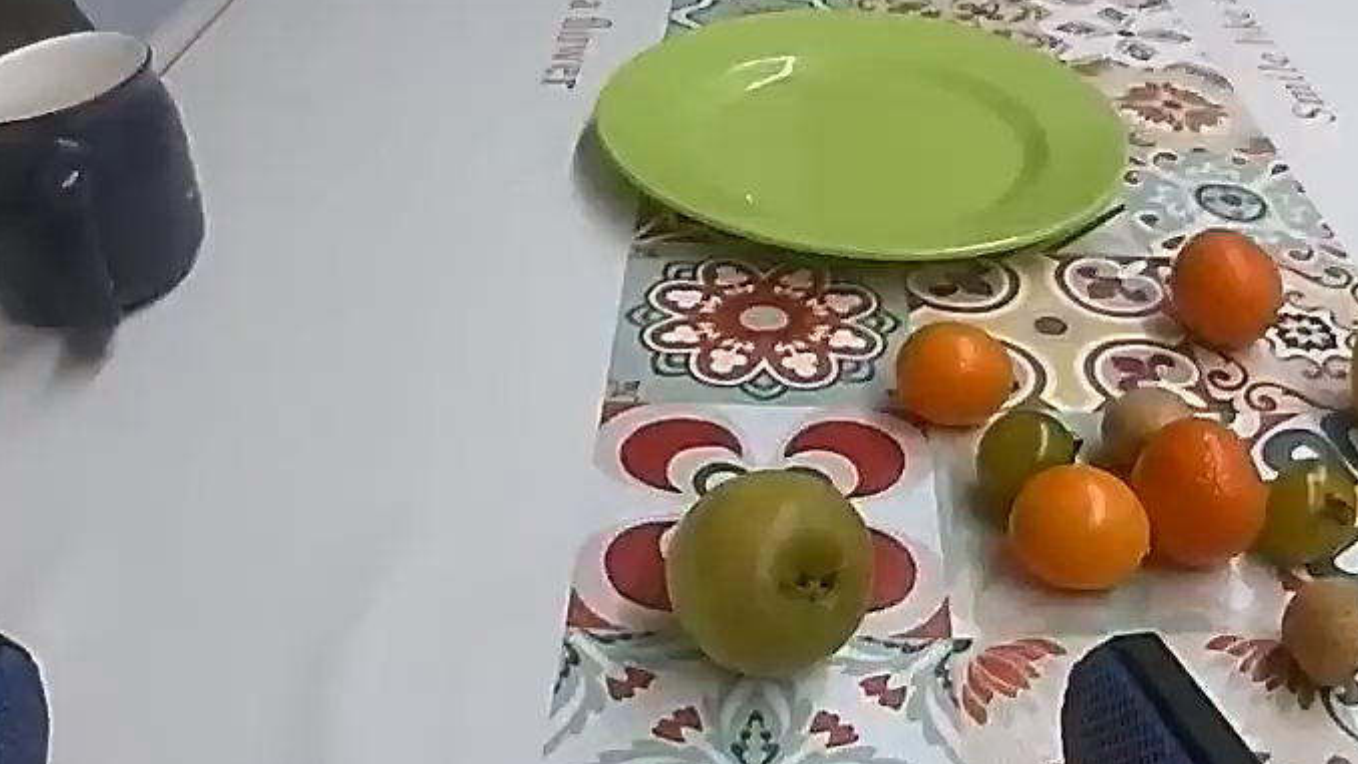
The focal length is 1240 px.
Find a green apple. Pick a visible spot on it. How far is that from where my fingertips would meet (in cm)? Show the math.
Where the fingertips would meet: at (551, 614), depth: about 13.1 cm
Green apple: at (771, 566), depth: about 26.7 cm
Forward = object depth - fingertip depth = 26.7 - 13.1 = 13.6 cm
Right of the fingertips: about 4.9 cm
Down from the fingertips: about 2.6 cm
Straight-line distance = sqrt(forward^2 + right^2 + down^2) = sqrt(13.6^2 + 4.9^2 + 2.6^2) = 14.7 cm
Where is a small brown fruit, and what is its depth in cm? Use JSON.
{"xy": [1332, 630], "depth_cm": 25.3}
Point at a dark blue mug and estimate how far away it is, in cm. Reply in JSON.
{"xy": [73, 175], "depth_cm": 38.1}
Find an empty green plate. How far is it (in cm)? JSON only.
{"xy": [861, 131], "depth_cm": 50.6}
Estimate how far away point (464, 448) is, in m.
0.367
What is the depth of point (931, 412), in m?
0.348
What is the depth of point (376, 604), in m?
0.315
